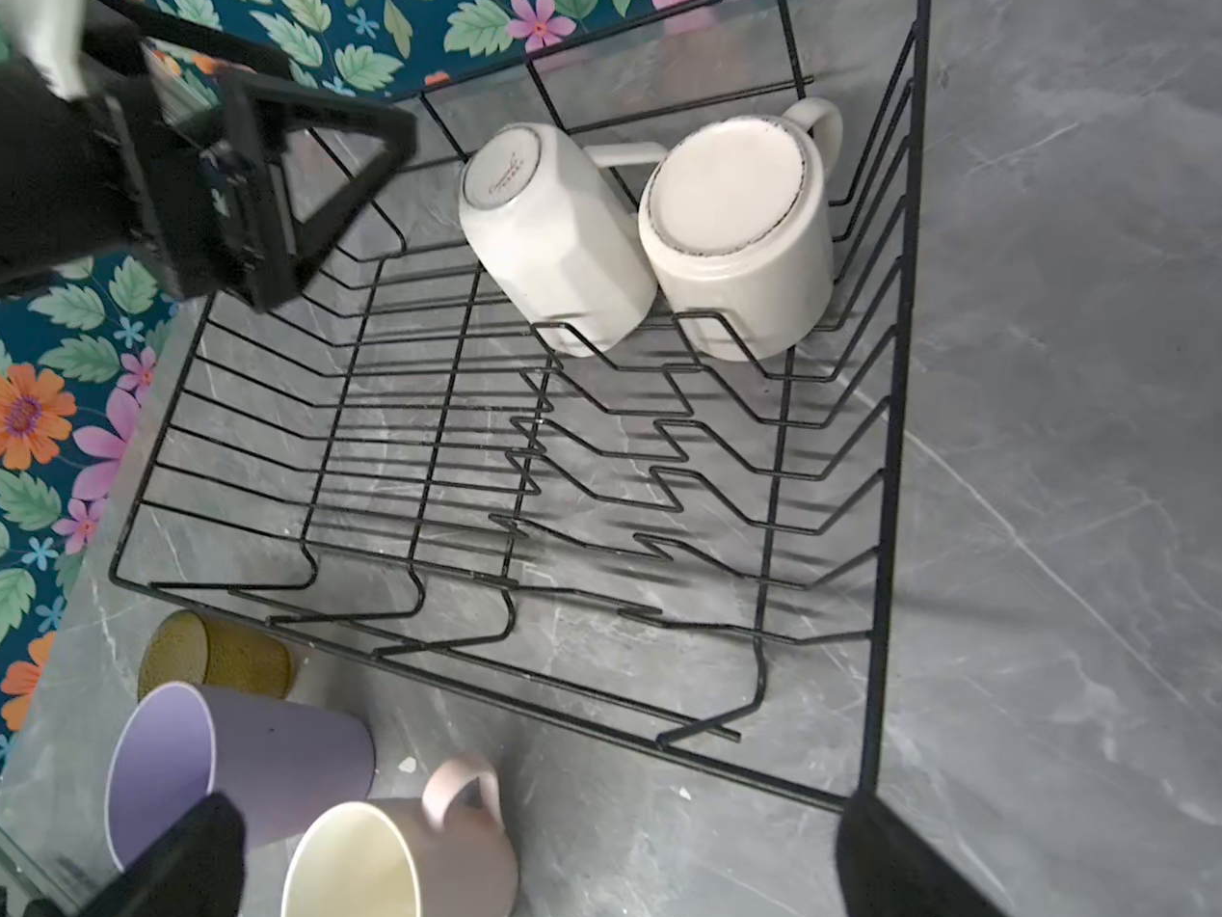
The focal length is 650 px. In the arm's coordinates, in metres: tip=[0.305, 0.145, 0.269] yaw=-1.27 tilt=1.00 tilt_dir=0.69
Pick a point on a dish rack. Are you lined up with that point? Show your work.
Dish rack: pixel (595, 540)
Spot straight below the gripper: (806, 801)
Offset right in the image ≈ -0.096 m
Offset up in the image ≈ 0.129 m
Image right, in the arm's axes = (cos(yaw), sin(yaw)) = (cos(-1.27), sin(-1.27)) = (0.296, -0.955)
Image up, in the arm's axes = (-sin(yaw), cos(yaw)) = (0.955, 0.296)
Move = offset right · image right + offset up · image up = -0.096 · (0.296, -0.955) + 0.129 · (0.955, 0.296) = (0.095, 0.130) m
Goal = tip + move = (0.305, 0.145) + (0.095, 0.130) = (0.400, 0.275) m
Length of the move = √(0.095² + 0.130²) = 0.161 m
Lined up (within 0.02 m)? 0.161 ≥ 0.02, so no
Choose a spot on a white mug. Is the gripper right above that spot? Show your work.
White mug: pixel (357, 902)
Spot straight below the gripper: (806, 801)
Offset right in the image ≈ -0.210 m
Offset up in the image ≈ -0.047 m
Image right, in the arm's axes = (cos(yaw), sin(yaw)) = (cos(-1.27), sin(-1.27)) = (0.296, -0.955)
Image up, in the arm's axes = (-sin(yaw), cos(yaw)) = (0.955, 0.296)
Move = offset right · image right + offset up · image up = -0.210 · (0.296, -0.955) + (-0.047) · (0.955, 0.296) = (-0.107, 0.187) m
Goal = tip + move = (0.305, 0.145) + (-0.107, 0.187) = (0.198, 0.332) m
Length of the move = √((-0.107)² + 0.187²) = 0.215 m
Lined up (within 0.02 m)? 0.215 ≥ 0.02, so no
